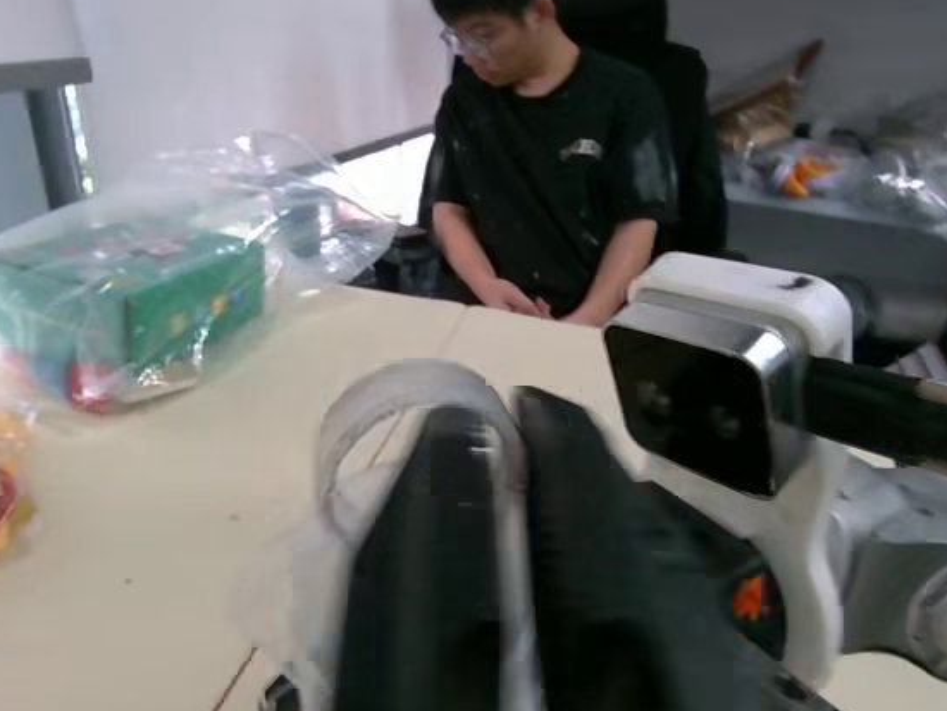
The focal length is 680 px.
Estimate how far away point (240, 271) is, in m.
0.546
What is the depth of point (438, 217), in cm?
110.7
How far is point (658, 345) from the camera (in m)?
0.145
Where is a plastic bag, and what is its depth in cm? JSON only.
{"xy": [117, 296], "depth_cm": 44.8}
